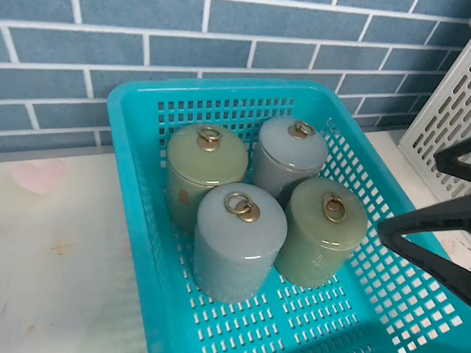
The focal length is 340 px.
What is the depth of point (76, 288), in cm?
32.2
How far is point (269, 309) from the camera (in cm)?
35.5
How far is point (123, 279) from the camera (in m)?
0.337
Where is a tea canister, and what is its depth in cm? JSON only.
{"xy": [239, 233], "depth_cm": 28.7}
